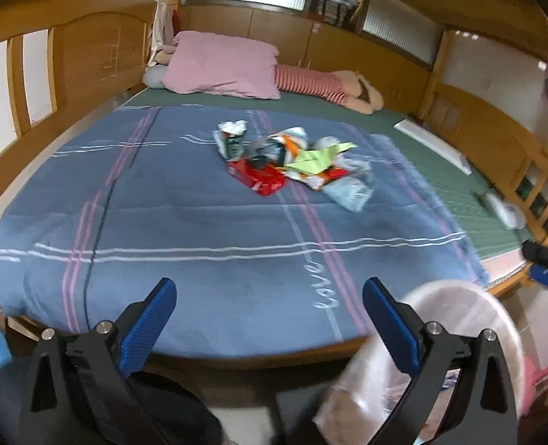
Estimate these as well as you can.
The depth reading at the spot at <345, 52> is 1173 mm.
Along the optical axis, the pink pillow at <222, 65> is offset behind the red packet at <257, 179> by 397 mm.
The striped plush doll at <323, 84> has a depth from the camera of 1021 mm.
